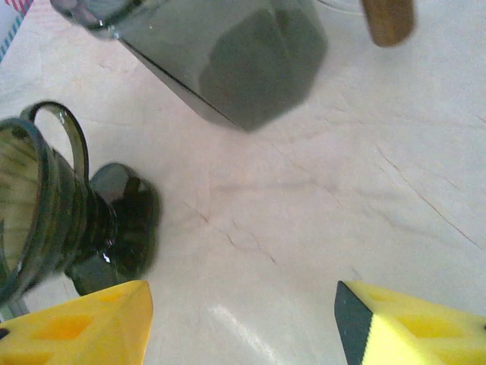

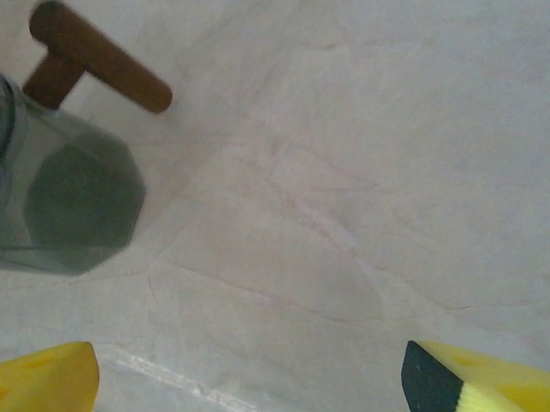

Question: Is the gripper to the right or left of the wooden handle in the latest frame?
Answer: right

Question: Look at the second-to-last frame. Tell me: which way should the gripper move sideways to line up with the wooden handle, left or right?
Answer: right

